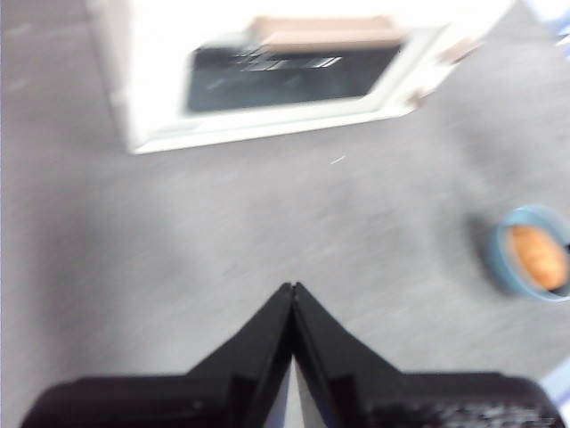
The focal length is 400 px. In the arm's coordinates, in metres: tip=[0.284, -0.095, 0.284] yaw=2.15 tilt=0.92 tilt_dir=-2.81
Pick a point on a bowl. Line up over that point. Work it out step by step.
Bowl: pixel (498, 259)
Going straight down, the gripper lands at: (195, 401)
Gap right in the picture ≈ 0.339 m
Gap up in the picture ≈ 0.163 m
Picture right, in the arm's axes = (cos(yaw), sin(yaw)) = (cos(2.15), sin(2.15)) = (-0.547, 0.837)
Picture up, in the arm's axes = (-sin(yaw), cos(yaw)) = (-0.837, -0.547)
Move = gap right · picture right + gap up · picture up = 0.339 · (-0.547, 0.837) + 0.163 · (-0.837, -0.547) = (-0.322, 0.195) m
Goal = tip + move = (0.284, -0.095) + (-0.322, 0.195) = (-0.038, 0.100) m
Distance to move = √((-0.322)² + 0.195²) = 0.376 m
Lined up before moving (within 0.02 m)? 0.376 ≥ 0.02, so no
